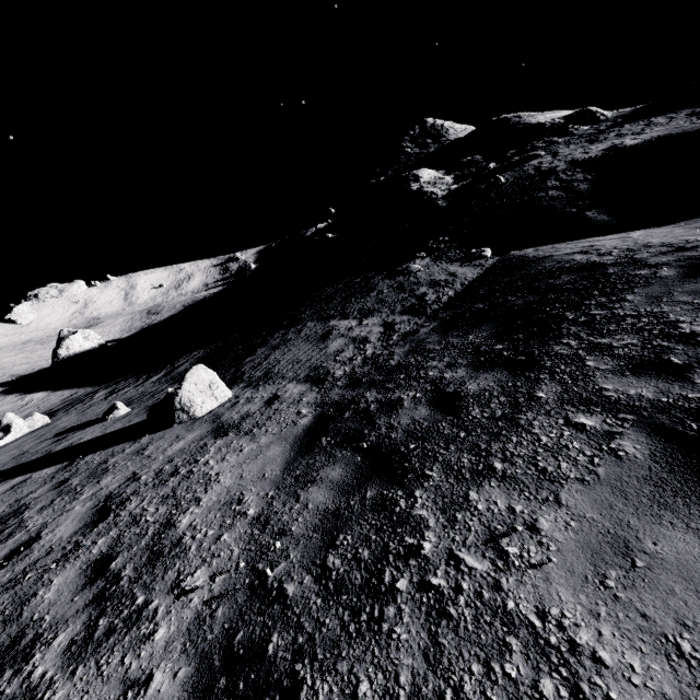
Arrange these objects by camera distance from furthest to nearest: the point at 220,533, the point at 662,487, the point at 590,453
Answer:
1. the point at 220,533
2. the point at 590,453
3. the point at 662,487

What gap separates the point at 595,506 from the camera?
87.8 inches

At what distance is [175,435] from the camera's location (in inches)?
281

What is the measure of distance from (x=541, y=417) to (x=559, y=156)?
79.4 ft

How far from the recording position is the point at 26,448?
11141 millimetres

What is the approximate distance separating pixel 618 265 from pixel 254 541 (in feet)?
23.8

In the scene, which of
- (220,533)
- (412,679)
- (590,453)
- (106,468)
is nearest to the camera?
(412,679)

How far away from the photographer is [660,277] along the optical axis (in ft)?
16.8

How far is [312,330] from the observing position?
12.1 meters

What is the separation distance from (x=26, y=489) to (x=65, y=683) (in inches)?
248

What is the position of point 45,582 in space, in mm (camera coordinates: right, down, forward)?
(-3192, 2436, 3668)

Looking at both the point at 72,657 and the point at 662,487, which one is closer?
the point at 662,487

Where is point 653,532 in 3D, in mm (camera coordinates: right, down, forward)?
(1712, 1027, 1975)

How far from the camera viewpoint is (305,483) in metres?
3.83

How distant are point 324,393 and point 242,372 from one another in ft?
17.3

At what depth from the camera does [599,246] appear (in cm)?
892

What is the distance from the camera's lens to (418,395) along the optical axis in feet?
15.5

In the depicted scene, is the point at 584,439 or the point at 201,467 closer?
the point at 584,439

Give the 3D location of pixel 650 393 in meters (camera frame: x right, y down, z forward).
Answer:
(2.57, 0.37, 3.00)

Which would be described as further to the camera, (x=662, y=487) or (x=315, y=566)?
(x=315, y=566)

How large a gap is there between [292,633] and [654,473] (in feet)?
8.43

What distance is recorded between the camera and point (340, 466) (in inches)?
152

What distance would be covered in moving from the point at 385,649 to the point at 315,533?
1.22 meters
